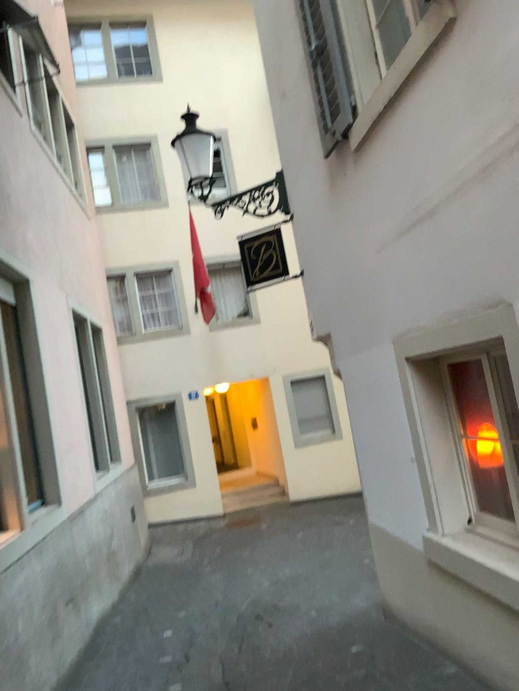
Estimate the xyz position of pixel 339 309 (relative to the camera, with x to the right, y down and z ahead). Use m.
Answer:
(0.61, -0.27, 4.58)

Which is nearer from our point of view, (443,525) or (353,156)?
(443,525)

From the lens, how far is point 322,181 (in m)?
4.37

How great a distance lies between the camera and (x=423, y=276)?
3.06m

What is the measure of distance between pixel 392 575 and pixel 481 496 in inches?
41.7

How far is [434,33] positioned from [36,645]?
4.34 m

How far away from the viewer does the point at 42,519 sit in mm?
4754

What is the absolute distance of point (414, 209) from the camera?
303 centimetres

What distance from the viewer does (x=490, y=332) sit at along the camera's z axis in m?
2.53

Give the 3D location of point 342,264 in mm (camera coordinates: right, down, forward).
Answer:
(598, -585, 4331)

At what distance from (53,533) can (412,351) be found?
319 cm

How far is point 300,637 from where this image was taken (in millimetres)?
4707

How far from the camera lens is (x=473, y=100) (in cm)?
236

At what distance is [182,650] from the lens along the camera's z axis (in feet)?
16.1

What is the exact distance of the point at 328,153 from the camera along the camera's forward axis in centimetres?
402

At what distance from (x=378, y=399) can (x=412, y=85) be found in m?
1.93

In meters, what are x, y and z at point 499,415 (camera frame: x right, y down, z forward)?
(1.07, 0.31, 2.68)

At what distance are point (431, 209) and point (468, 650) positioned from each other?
2.35 metres

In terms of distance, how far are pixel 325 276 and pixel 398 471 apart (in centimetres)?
172
